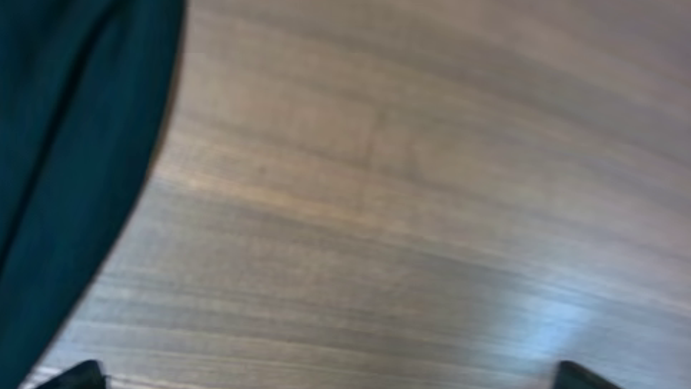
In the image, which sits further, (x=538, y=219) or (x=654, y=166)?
(x=654, y=166)

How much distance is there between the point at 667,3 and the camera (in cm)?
53.2

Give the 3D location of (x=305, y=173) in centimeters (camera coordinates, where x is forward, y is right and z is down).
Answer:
(33.2, -2.9, -1.4)

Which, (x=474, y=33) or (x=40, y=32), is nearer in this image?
(x=40, y=32)

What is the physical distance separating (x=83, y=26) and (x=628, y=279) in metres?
0.467

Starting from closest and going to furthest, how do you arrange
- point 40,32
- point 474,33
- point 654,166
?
point 40,32 < point 474,33 < point 654,166

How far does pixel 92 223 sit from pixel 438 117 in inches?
10.45

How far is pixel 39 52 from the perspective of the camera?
268 mm

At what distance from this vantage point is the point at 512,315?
1.188 ft

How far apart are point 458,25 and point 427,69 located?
2.38 inches

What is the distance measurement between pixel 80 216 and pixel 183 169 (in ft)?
0.225

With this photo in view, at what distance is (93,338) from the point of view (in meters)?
0.260

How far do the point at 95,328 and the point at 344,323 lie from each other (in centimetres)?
15.5

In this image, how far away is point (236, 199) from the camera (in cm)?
31.1

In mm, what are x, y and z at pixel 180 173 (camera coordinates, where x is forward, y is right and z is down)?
(302, -108, -13)

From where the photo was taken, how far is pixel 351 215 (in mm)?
336

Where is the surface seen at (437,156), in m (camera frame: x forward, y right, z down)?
(0.375, 0.073, -0.030)

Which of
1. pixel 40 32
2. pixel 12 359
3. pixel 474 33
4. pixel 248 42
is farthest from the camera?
pixel 474 33

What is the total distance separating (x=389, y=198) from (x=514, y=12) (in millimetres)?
234

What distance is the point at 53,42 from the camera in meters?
0.273

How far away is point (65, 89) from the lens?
0.887 feet

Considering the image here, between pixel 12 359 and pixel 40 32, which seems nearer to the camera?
pixel 12 359

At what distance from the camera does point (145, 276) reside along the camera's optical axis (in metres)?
0.278
